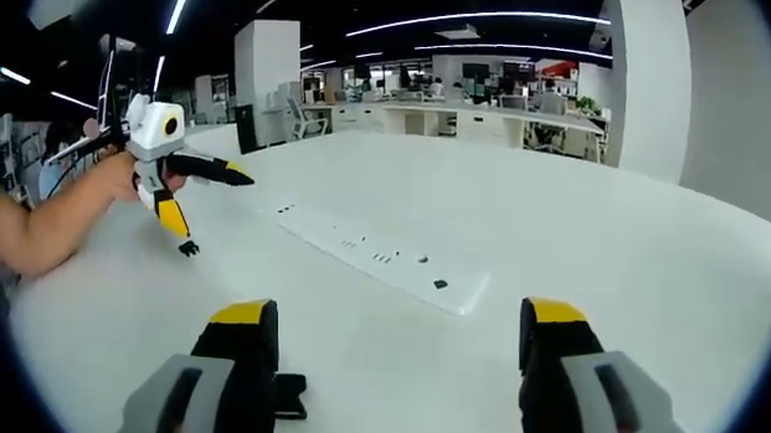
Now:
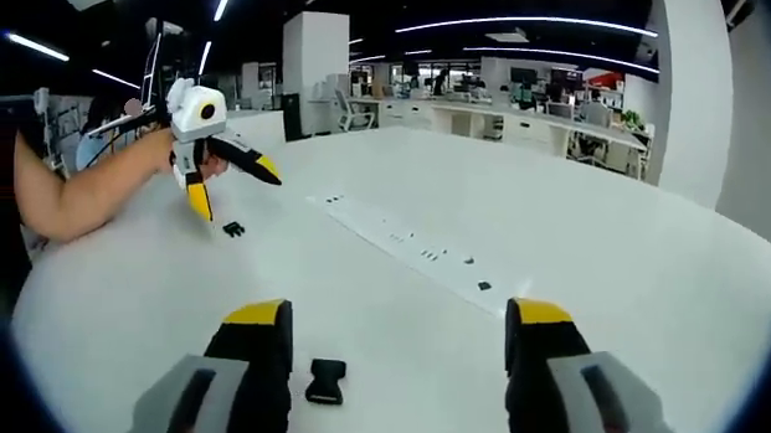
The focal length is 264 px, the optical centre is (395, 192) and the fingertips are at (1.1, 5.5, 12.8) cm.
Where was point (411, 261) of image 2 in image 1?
[363, 265]
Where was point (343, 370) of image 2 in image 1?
[303, 383]
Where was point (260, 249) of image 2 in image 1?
[224, 266]
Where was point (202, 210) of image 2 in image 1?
[176, 227]
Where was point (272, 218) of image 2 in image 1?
[230, 234]
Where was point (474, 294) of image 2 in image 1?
[431, 294]
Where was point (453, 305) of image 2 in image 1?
[413, 309]
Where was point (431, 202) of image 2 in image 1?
[384, 204]
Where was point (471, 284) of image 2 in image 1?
[426, 284]
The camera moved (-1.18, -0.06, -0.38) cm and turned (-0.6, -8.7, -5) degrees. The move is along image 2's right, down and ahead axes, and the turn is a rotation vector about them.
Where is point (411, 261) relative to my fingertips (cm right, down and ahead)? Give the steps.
In image 1: (363, 265)
Lens distortion: too large to triangulate
Depth ≈ 22.6 cm
Right of the camera ≈ 1.4 cm
Down from the camera ≈ 6.1 cm
From the fingertips = (right, down, depth) - fingertips = (1.4, 6.1, 22.6) - (1.1, 5.5, 12.8) = (0.3, 0.6, 9.8) cm
Would the fingertips close on that exact spot? no
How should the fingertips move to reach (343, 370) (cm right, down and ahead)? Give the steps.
In image 1: (303, 383)
Lens distortion: too large to triangulate
Depth ≈ 12.0 cm
Right of the camera ≈ -2.9 cm
Down from the camera ≈ 9.9 cm
From the fingertips = (right, down, depth) - fingertips = (-2.9, 9.9, 12.0) - (1.1, 5.5, 12.8) = (-4.0, 4.4, -0.8) cm
Would the fingertips close on that exact spot? no
